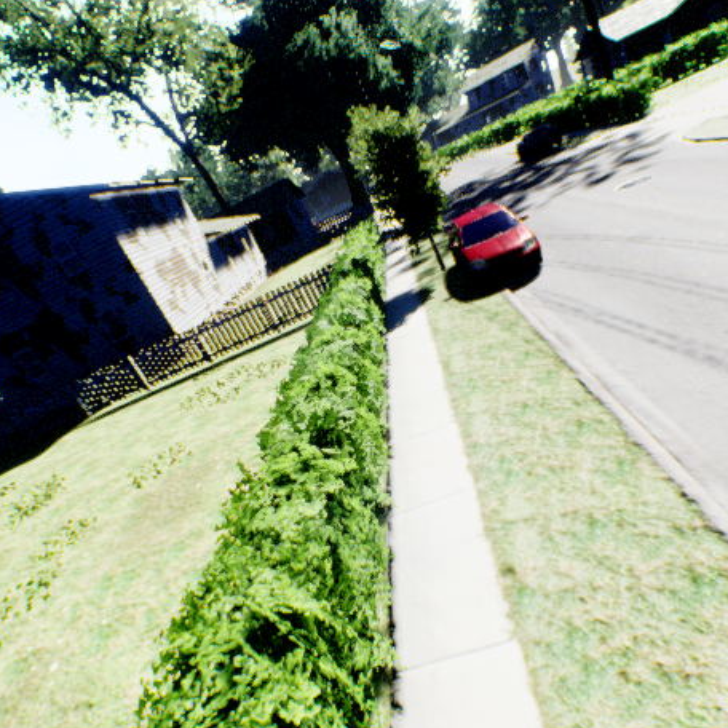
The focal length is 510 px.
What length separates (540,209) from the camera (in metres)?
19.8

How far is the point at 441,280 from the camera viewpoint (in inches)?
645

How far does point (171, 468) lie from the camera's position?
1203 centimetres

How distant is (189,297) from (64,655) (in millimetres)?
22620

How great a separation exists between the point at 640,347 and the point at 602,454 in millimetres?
2775

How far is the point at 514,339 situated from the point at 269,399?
6.68 metres

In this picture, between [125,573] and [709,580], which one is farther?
[125,573]

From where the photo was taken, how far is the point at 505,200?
2533cm

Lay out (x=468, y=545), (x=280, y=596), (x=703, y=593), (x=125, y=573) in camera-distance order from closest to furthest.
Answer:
(x=280, y=596) → (x=703, y=593) → (x=468, y=545) → (x=125, y=573)

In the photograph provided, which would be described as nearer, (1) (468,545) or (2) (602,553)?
(2) (602,553)

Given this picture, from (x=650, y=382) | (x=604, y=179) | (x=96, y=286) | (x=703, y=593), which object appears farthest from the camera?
(x=96, y=286)

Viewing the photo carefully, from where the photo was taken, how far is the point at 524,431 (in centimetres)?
693

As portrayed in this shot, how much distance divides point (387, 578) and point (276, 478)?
166 cm

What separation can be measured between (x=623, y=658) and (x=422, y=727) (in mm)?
1647

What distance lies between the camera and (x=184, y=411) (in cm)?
1625

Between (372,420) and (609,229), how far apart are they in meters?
9.92

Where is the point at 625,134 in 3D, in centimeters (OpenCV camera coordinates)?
(1340, -1166, 2673)

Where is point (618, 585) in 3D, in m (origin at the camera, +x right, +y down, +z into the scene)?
(2.19, 1.91, 4.27)

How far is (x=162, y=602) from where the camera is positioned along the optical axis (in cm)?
722

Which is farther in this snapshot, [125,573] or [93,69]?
[93,69]

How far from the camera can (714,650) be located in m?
3.50

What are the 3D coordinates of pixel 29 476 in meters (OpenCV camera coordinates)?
(-11.46, 3.91, 17.47)

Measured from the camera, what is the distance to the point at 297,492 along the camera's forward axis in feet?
15.4
